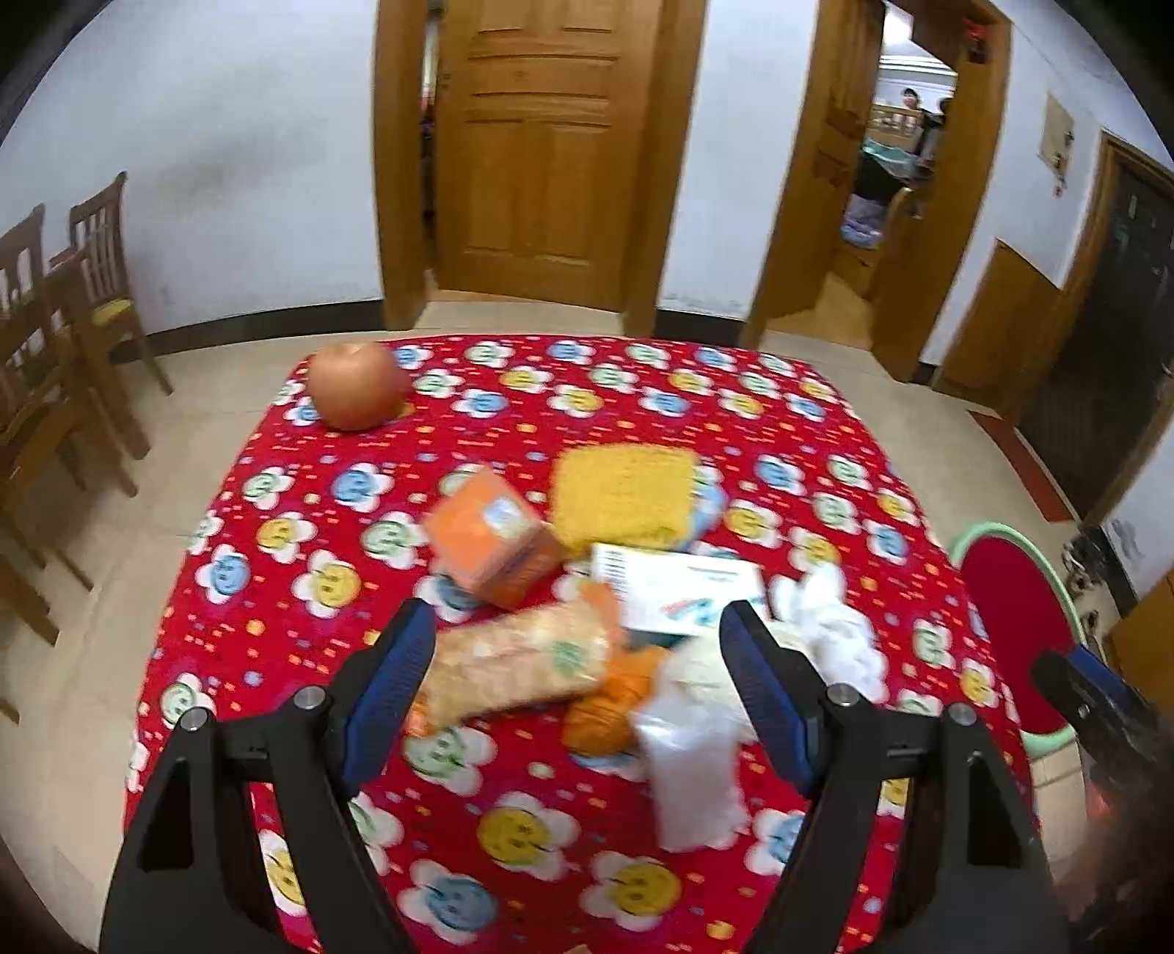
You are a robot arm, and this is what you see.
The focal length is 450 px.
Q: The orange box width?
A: Something like 2.2 inches.
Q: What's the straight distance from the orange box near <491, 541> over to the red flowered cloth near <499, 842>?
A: Straight line: 5.1 inches.
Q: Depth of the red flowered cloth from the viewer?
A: Approximately 5.5 inches.
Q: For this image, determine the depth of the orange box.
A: Estimated at 7.2 inches.
